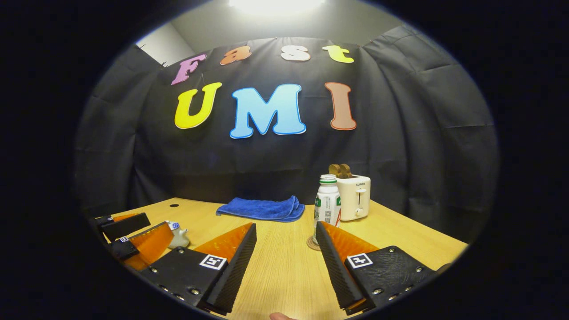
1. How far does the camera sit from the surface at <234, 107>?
approximately 24.4in
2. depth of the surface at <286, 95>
approximately 24.5in
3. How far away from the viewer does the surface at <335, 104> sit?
approximately 24.9in
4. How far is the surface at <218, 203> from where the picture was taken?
approximately 26.3in
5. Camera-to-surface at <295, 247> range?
approximately 12.1in
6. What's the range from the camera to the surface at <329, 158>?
approximately 25.2in
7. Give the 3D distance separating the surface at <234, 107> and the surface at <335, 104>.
approximately 19.9in
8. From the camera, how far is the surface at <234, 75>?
approximately 25.1in
